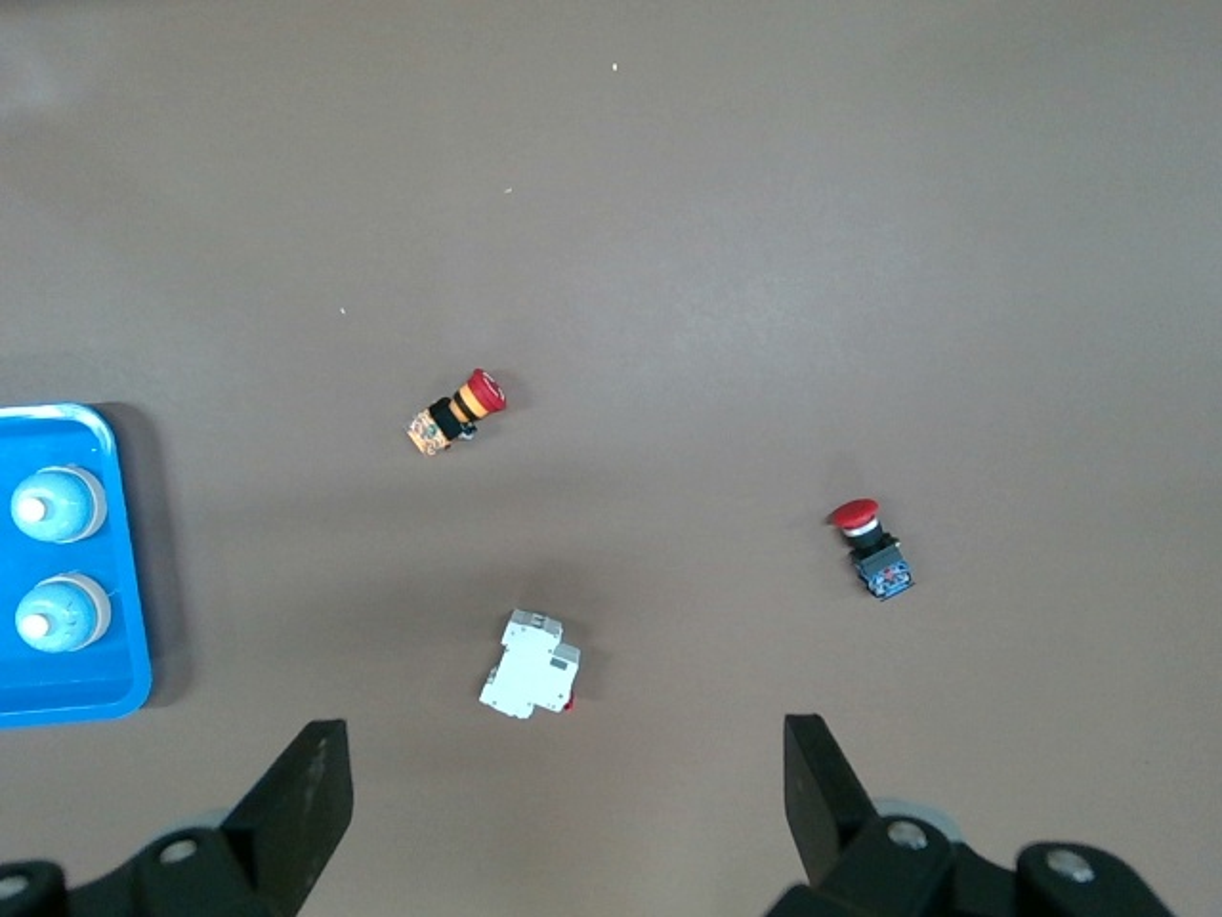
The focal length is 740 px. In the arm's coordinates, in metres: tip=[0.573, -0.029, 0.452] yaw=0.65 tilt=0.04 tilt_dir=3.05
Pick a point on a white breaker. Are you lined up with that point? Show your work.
White breaker: at (531, 669)
Going straight down, the gripper lands at: (611, 483)
Offset right in the picture ≈ -0.066 m
Offset up in the picture ≈ -0.147 m
Picture right, in the arm's axes = (cos(yaw), sin(yaw)) = (cos(0.65), sin(0.65)) = (0.796, 0.605)
Picture up, in the arm's axes = (-sin(yaw), cos(yaw)) = (-0.605, 0.796)
Move = offset right * picture right + offset up * picture up = -0.066 * (0.796, 0.605) + (-0.147) * (-0.605, 0.796) = (0.036, -0.157) m
Target = tip + move = (0.573, -0.029) + (0.036, -0.157) = (0.609, -0.186) m
Distance to move = sqrt(0.036^2 + (-0.157)^2) = 0.161 m
Lined up (within 0.02 m)? 0.161 >= 0.02, so no
